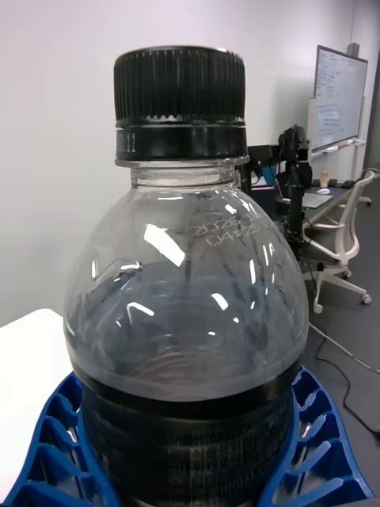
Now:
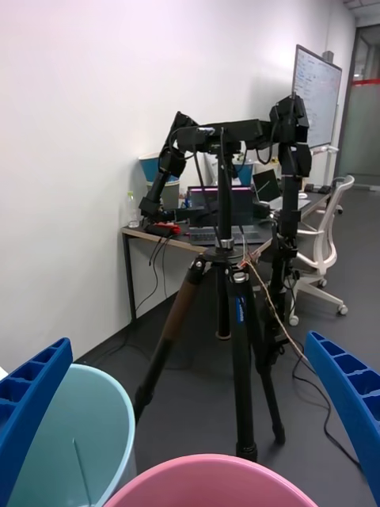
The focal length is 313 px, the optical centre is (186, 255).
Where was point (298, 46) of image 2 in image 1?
[319, 46]
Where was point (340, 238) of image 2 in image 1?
[367, 231]
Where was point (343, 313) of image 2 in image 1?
[367, 302]
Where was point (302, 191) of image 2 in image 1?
[325, 186]
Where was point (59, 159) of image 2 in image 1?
[105, 169]
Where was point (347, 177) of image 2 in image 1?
[368, 173]
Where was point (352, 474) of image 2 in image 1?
[367, 439]
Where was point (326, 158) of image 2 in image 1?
[353, 150]
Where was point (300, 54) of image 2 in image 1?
[321, 53]
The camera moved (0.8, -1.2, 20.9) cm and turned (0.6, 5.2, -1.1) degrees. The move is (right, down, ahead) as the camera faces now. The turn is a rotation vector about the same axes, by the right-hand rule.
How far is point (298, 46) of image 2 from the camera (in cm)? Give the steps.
In image 1: (319, 46)
Lens distortion: too large to triangulate
Estimated depth ~ 260.3 cm
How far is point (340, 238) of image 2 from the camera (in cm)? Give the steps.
In image 1: (367, 231)
Lens distortion: small
Corrected for the turn = (367, 231) rotated by (-0.6, -5.2, 1.1) degrees = (331, 238)
Disparity in x = 331 - 340 = -9 px, too small to triangulate
Estimated depth ~ 348.9 cm
